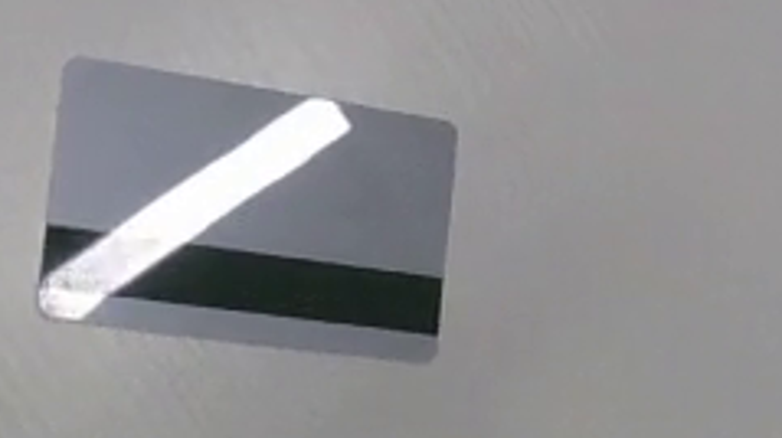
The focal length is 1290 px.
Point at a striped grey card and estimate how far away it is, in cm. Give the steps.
Position in the image: (217, 210)
Edges: (49, 187), (446, 235)
Apparent span = √((446 - 49)² + (235 - 187)²) = 400 px
Physical span ≈ 8.3 cm
Depth = focal length × physical span / apparent span = 1290 × 8.3 / 400 = 26.8 cm
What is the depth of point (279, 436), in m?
0.27
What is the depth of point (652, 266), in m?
0.29
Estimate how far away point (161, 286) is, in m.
0.26
